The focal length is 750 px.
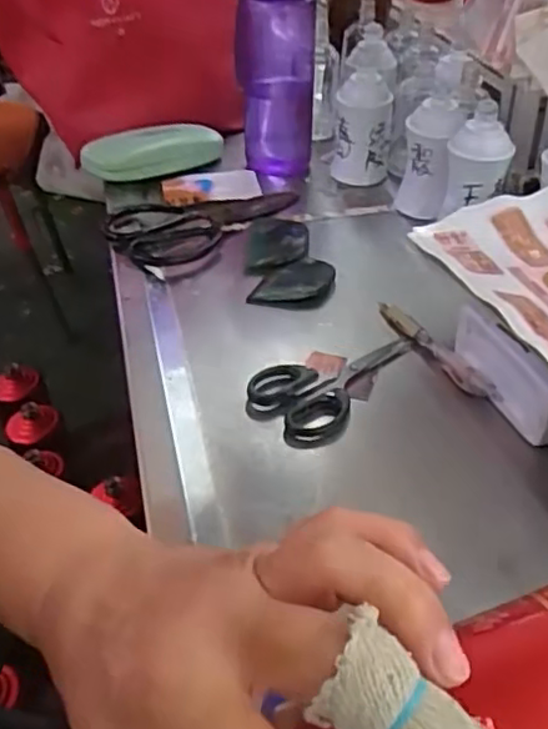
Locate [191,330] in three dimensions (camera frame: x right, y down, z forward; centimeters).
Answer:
(-6.5, -2.7, 59.2)

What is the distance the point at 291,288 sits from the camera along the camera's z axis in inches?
23.87

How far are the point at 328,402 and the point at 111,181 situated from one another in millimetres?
386

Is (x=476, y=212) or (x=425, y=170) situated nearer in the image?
(x=476, y=212)

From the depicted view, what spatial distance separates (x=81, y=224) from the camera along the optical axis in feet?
6.871

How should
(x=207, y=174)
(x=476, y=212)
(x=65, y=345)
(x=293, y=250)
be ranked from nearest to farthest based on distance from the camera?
(x=476, y=212) → (x=293, y=250) → (x=207, y=174) → (x=65, y=345)

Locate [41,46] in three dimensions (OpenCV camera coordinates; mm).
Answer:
(-236, -322, 758)

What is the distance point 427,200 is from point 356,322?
0.596ft

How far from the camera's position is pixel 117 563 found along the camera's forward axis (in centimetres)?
25.8

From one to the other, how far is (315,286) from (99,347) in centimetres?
125.0

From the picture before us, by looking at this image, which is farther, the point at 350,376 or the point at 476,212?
the point at 476,212

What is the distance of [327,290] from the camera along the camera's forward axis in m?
0.603

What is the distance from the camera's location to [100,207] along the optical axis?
2150 mm

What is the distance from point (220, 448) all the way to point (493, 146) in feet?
1.149

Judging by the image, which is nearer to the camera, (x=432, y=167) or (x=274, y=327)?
(x=274, y=327)

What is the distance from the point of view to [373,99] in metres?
0.742

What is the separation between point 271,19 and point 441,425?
1.398ft

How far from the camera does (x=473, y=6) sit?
1.829 feet

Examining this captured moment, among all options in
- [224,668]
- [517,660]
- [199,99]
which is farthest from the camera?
[199,99]

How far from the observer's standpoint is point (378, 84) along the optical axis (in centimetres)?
73.5

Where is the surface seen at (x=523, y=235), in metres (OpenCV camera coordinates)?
(0.192, -0.100, 0.578)

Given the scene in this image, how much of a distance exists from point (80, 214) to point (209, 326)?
164.3 centimetres

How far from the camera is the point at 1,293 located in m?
1.895
